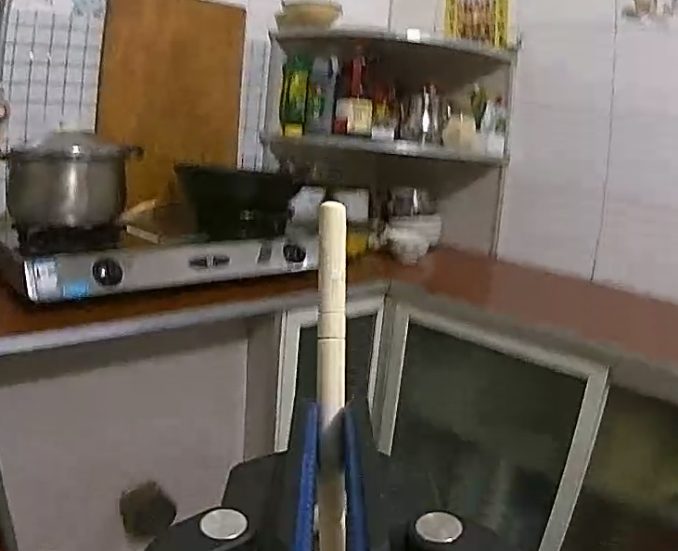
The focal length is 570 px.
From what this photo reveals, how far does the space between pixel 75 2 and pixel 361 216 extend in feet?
3.44

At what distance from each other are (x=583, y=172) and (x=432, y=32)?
2.412 feet

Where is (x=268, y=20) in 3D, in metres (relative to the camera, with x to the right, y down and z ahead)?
(-0.213, -0.776, 1.621)

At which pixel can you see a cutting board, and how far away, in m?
[170,93], 1.427 m

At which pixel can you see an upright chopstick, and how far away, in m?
[332, 334], 0.136 m

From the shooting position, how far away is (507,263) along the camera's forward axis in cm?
167.3

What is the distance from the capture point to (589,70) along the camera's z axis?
1478 mm

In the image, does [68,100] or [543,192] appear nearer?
[68,100]

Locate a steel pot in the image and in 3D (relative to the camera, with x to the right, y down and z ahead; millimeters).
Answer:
(66, 185), at (-490, -161, 942)

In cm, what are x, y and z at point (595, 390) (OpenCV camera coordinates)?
(48.3, 21.6, 98.8)

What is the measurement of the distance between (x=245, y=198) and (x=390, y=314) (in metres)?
0.43

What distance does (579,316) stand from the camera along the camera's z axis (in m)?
1.15

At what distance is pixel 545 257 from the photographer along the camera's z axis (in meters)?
1.65

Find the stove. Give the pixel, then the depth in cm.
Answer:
[154, 264], 98.1 cm

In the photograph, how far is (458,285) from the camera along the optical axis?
4.412 feet

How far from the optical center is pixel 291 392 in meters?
1.19

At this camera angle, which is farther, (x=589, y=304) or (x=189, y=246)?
(x=589, y=304)

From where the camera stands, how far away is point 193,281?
1038 millimetres

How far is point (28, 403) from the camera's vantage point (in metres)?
0.83

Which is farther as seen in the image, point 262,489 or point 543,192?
point 543,192

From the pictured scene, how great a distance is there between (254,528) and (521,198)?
173.2 cm
